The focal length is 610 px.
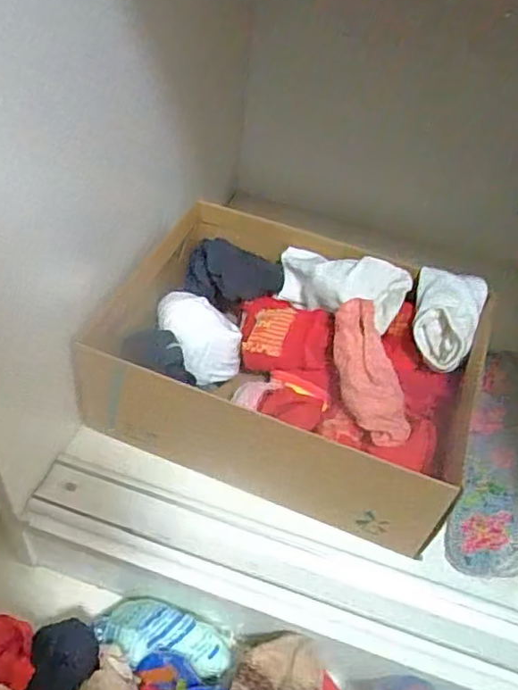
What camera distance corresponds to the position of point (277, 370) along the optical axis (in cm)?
60.9

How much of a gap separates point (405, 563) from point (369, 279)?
267 mm

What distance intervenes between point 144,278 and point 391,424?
0.920 ft

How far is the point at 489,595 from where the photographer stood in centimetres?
51.9

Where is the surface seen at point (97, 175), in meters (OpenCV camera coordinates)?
(-0.197, -0.207, 0.747)

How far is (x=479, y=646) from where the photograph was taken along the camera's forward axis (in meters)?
0.488

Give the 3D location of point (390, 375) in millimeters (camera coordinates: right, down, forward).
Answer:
(122, 28, 566)

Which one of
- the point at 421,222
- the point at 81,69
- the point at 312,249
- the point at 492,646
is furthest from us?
the point at 421,222

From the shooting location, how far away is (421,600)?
506 millimetres

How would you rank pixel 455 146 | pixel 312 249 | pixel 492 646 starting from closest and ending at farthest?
pixel 492 646
pixel 312 249
pixel 455 146

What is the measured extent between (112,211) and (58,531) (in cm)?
45.3

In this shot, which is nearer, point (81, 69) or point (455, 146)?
point (81, 69)

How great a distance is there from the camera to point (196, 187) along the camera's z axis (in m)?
0.896

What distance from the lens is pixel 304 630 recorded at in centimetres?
49.0

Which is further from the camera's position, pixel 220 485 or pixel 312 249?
pixel 312 249

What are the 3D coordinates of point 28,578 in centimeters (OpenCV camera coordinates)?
(-22.4, 22.7, 57.9)

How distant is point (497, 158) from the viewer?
774 mm

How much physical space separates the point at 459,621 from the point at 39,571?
1.270 ft

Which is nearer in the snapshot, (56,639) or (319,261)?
(56,639)

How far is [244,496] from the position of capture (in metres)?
0.554

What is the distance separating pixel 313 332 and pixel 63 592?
350 millimetres

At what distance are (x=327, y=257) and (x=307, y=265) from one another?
2.5 cm

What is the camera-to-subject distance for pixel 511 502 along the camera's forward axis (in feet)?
1.801
